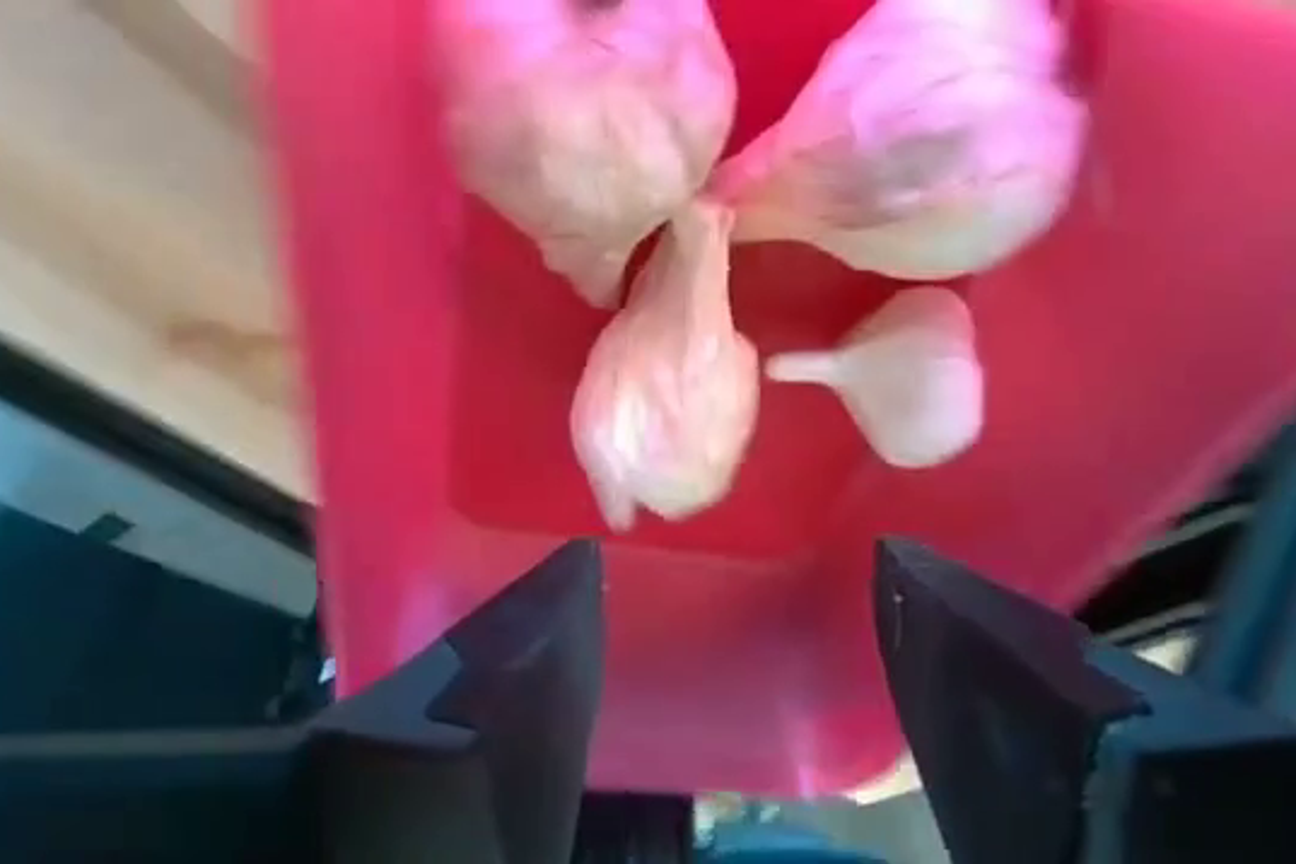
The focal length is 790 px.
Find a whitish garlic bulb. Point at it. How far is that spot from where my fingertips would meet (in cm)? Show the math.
Where the fingertips would meet: pixel (754, 569), depth ~ 10.9 cm
Whitish garlic bulb: pixel (592, 80), depth ~ 10.2 cm
Forward = object depth - fingertip depth = 10.2 - 10.9 = -0.7 cm
Right of the fingertips ~ -2.2 cm
Down from the fingertips ~ -6.5 cm
Distance = sqrt(forward**2 + right**2 + down**2) = sqrt((-0.7)**2 + (-2.2)**2 + (-6.5)**2) = 6.9 cm
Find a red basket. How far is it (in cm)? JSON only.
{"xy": [1229, 261], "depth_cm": 10.1}
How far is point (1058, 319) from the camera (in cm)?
13.5
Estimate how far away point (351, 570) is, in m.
0.127
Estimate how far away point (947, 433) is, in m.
0.150
